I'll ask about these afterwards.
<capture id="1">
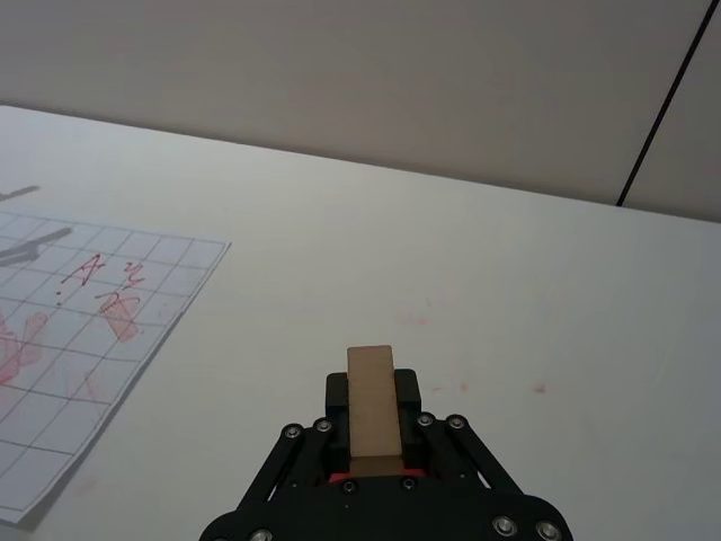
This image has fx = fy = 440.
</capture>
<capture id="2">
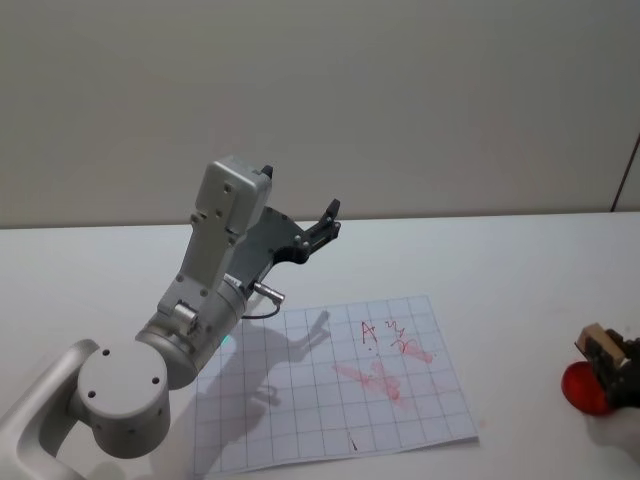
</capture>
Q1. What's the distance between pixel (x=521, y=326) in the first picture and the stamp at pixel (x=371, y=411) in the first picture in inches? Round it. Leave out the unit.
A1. 7

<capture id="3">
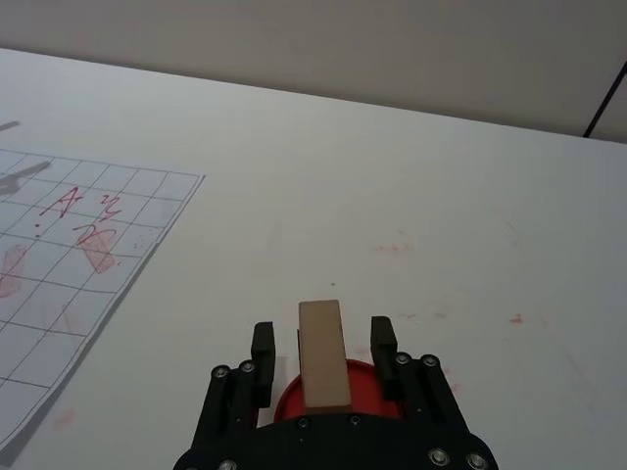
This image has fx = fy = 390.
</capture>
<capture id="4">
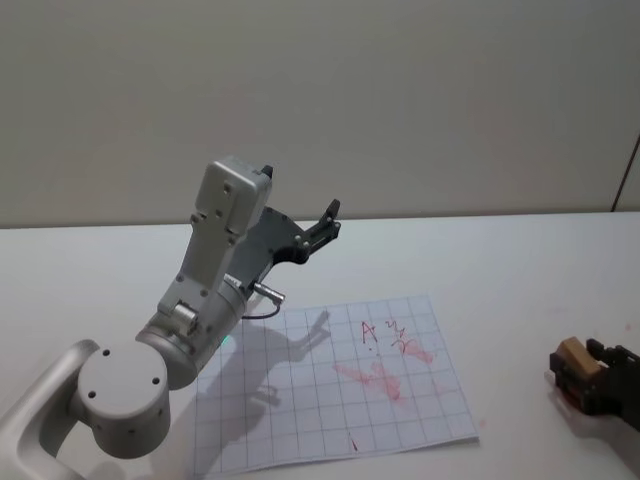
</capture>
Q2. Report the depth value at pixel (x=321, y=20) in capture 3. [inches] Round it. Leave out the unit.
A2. 13

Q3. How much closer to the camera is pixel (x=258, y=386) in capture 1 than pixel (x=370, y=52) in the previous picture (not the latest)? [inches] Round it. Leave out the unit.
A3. 4

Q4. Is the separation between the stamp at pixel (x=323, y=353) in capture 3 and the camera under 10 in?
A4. yes

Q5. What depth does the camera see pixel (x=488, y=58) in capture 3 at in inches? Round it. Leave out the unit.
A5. 13

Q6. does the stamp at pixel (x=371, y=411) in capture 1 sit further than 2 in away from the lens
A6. yes

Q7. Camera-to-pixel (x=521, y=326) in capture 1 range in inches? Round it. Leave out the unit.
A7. 11

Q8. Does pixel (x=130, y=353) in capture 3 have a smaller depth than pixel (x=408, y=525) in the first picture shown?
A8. no

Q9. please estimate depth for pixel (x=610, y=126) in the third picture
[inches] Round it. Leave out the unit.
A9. 13

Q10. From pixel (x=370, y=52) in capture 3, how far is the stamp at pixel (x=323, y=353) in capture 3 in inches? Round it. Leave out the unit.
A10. 12

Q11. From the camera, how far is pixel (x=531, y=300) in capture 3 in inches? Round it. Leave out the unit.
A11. 9

